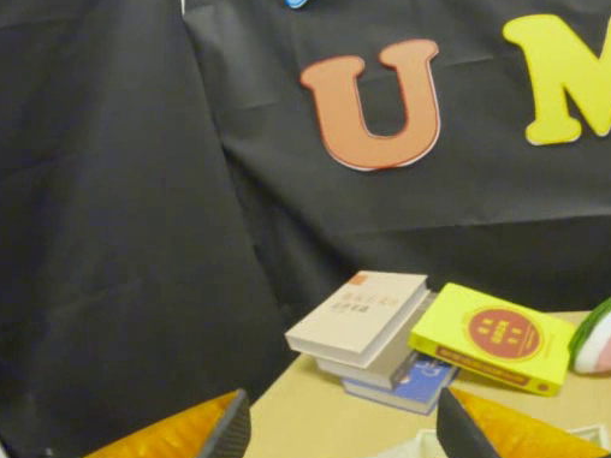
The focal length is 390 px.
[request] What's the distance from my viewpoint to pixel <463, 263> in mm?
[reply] The range from the camera to pixel <463, 263> is 847 mm.
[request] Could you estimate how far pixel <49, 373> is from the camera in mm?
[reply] Measured from the camera, pixel <49, 373> is 688 mm away.
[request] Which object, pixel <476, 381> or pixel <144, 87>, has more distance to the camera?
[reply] Between pixel <144, 87> and pixel <476, 381>, the one that lies farther from the camera is pixel <144, 87>.
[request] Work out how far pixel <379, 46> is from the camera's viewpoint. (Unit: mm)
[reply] The distance from the camera to pixel <379, 46> comes out to 812 mm.
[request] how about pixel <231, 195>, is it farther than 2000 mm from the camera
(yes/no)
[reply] no
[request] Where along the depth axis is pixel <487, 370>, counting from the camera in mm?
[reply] Pixel <487, 370> appears at a camera distance of 501 mm.
